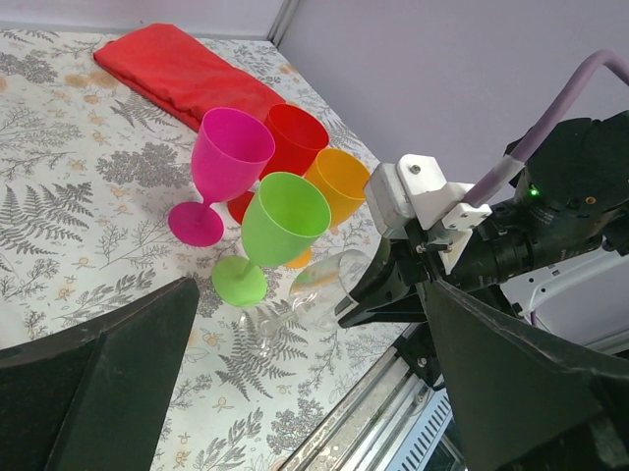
Question: Next: the spot at (x=226, y=78) or the spot at (x=481, y=238), which is closer to the camera?
[A] the spot at (x=226, y=78)
[B] the spot at (x=481, y=238)
Answer: B

Question: If you stretched a string from the spot at (x=481, y=238) straight to the spot at (x=313, y=91), how long would it be?
[A] 57.1in
[B] 7.5in
[C] 14.7in
[D] 29.0in
Answer: D

Question: Estimate how far from the lens the spot at (x=570, y=231) is.
[A] 2.0in
[B] 4.2in
[C] 8.9in
[D] 0.9in
Answer: C

